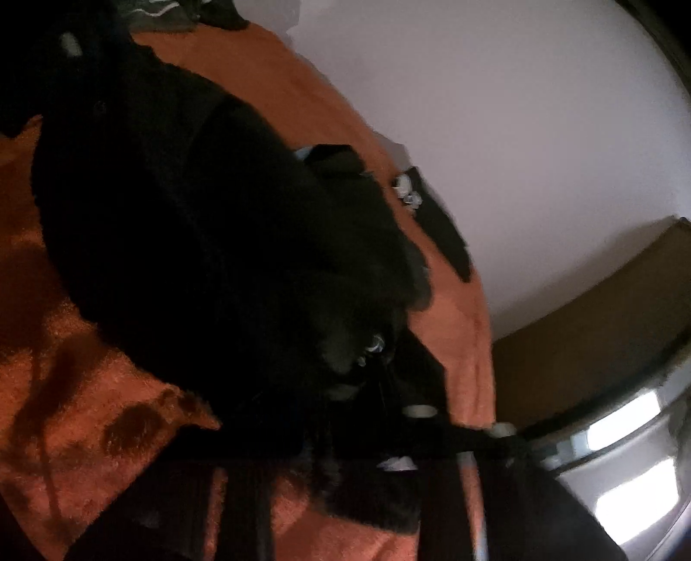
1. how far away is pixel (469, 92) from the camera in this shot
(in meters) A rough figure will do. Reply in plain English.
The depth of pixel (469, 92) is 0.76 meters.
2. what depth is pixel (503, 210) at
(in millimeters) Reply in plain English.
The estimated depth of pixel (503, 210) from the camera is 957 millimeters.
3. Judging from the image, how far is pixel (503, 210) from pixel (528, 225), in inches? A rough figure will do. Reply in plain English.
The estimated distance from pixel (528, 225) to pixel (503, 210) is 6 inches.
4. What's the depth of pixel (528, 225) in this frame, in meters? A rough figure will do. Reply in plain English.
The range from the camera to pixel (528, 225) is 0.94 meters.
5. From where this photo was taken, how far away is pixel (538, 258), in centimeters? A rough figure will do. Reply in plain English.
From the lens, pixel (538, 258) is about 100 centimeters away.
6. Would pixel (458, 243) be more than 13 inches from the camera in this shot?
Yes.
